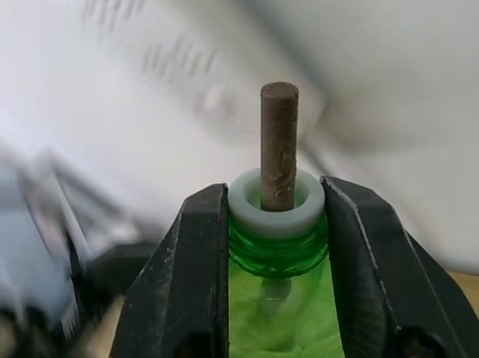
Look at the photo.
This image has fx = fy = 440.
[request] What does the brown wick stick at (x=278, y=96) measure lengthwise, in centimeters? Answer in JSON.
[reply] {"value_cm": 2.6}
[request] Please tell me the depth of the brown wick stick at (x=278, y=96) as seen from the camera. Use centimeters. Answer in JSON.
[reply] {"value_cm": 8.0}
